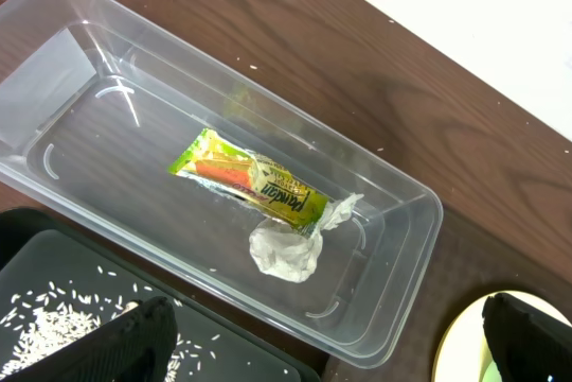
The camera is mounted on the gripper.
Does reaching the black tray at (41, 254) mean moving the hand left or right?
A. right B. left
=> B.
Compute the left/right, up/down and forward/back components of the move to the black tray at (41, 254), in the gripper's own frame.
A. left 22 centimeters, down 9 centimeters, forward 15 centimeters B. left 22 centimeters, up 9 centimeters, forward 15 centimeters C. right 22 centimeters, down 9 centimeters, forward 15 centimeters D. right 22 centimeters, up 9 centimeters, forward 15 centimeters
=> A.
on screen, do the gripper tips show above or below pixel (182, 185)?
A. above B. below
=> B.
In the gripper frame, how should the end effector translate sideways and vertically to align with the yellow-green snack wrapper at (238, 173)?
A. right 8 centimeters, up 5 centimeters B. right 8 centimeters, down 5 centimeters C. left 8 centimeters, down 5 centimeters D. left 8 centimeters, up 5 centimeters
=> C.
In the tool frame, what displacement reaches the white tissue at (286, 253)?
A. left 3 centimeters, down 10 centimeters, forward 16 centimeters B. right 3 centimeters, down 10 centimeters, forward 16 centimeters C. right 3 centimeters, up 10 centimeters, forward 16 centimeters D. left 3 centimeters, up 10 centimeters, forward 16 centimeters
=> A.
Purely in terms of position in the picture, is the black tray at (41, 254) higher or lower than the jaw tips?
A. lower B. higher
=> B.
